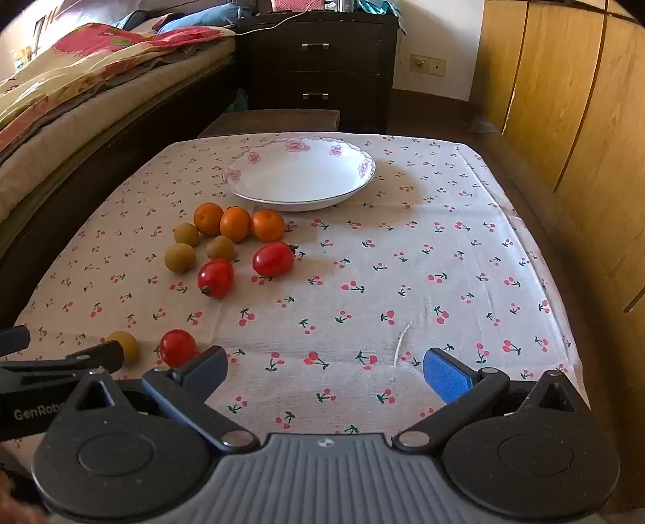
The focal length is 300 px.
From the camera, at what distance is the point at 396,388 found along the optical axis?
0.193 metres

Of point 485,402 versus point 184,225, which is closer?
point 485,402

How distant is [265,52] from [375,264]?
3.218 feet

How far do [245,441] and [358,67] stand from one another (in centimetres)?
110.8

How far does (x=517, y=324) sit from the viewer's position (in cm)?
22.1

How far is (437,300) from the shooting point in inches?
9.55

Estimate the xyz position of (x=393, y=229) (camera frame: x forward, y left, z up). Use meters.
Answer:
(0.304, -0.071, 0.053)

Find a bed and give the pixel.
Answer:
[81,100]

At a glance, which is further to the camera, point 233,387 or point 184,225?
point 184,225

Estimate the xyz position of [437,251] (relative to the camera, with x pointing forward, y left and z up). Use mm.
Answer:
(283, -110, 28)

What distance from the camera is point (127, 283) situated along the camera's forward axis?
0.252 metres

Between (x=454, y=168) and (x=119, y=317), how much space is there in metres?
0.465

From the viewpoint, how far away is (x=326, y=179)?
0.363m

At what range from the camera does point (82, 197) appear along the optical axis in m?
0.329

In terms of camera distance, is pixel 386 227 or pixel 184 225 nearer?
pixel 184 225

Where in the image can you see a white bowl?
[241,189]

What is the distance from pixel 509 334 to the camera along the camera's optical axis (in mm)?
216

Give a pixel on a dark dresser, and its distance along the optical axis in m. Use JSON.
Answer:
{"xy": [318, 68], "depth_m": 0.856}

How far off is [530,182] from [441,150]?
58.5 cm

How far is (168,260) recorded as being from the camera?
0.820 feet
